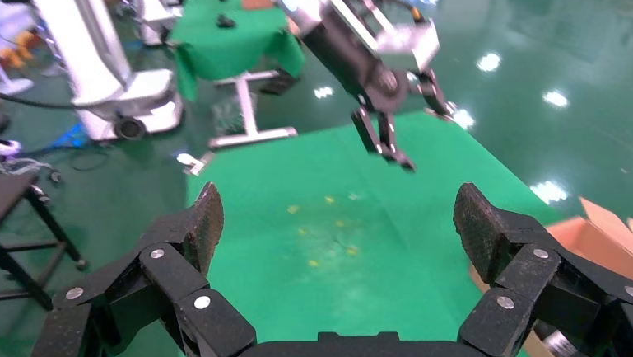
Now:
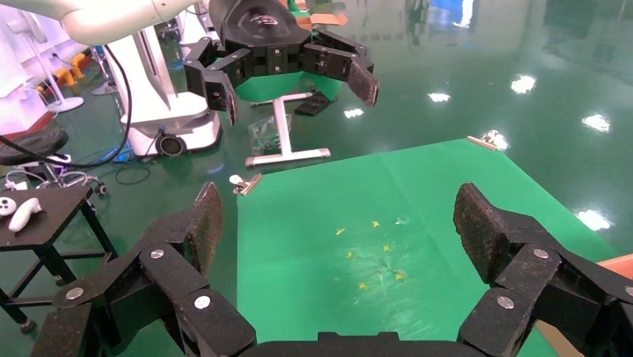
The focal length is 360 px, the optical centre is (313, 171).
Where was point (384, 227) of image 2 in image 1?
[338, 203]
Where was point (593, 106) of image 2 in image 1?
[553, 82]
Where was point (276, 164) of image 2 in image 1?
[241, 145]
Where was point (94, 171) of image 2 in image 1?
[45, 157]
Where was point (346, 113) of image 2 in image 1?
[316, 92]
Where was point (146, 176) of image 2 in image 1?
[103, 162]
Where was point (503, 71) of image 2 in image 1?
[468, 47]
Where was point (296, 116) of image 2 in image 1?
[262, 96]
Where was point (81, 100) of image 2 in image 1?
[30, 82]
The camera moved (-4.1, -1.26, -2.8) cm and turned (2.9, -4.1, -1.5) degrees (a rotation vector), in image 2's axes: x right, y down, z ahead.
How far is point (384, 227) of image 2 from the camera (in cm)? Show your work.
Match in image 1: (338, 203)
Lens distortion: small
With the camera's turn undone = (338, 203) rotated by (-2.9, 4.1, 1.5) degrees = (363, 223)
Disparity in x = 363 - 384 = -21 px
Pixels from centre = 363 - 313 = 50 px
Depth = (focal length × move right - pixels from centre × move ahead) / disparity = (360 × (-4.1) - 50 × (-2.8)) / (-21) = (-1476 - (-140)) / (-21) = -1336 / (-21) = 63.6 cm
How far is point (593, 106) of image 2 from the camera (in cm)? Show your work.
Match in image 1: (553, 82)
Lens distortion: small
With the camera's turn undone = (553, 82) rotated by (-2.9, 4.1, 1.5) degrees = (591, 104)
Disparity in x = 591 - 593 = -2 px, too small to triangulate
Depth ≈ 199.8 cm
